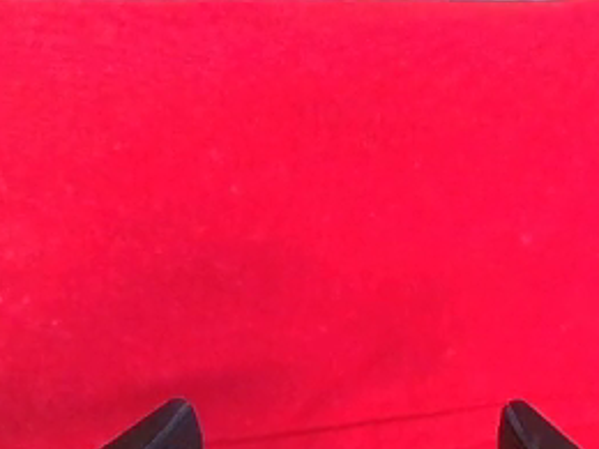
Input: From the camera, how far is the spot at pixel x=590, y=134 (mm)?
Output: 222
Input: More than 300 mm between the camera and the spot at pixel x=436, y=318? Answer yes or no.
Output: No.
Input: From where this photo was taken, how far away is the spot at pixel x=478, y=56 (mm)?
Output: 217
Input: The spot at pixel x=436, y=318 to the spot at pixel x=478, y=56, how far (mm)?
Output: 64
